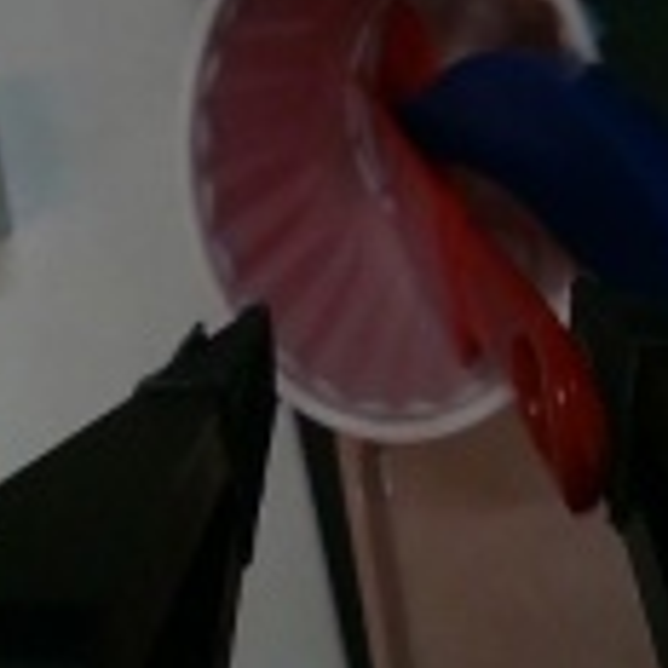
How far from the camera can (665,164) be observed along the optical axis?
15.5cm

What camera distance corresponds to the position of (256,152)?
0.243 meters

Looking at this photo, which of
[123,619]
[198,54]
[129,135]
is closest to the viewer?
[123,619]

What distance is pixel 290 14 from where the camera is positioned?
0.777 feet

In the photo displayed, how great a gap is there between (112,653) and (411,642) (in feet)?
0.925

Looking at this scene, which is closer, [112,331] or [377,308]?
[377,308]

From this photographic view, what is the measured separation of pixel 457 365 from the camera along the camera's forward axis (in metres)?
0.231

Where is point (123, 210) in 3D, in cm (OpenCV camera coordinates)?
(-8.0, -3.6, 34.7)

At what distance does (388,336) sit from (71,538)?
0.168 meters

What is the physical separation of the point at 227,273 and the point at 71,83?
0.490 ft

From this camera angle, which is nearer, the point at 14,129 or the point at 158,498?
the point at 158,498

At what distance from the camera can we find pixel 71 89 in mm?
343

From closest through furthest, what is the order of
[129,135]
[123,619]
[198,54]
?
[123,619] → [198,54] → [129,135]

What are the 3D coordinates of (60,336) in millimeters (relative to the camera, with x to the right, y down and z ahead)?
(-108, 0, 364)

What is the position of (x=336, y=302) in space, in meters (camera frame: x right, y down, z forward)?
(0.001, -0.007, 0.252)

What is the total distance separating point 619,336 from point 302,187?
5.97 inches

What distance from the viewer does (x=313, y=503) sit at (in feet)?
1.142

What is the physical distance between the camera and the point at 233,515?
12.5cm

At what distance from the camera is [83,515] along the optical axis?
0.088 m

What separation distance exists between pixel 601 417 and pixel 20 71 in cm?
28.2

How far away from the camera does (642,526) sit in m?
0.122

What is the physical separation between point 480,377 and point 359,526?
12.5 centimetres

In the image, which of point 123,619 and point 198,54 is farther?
point 198,54
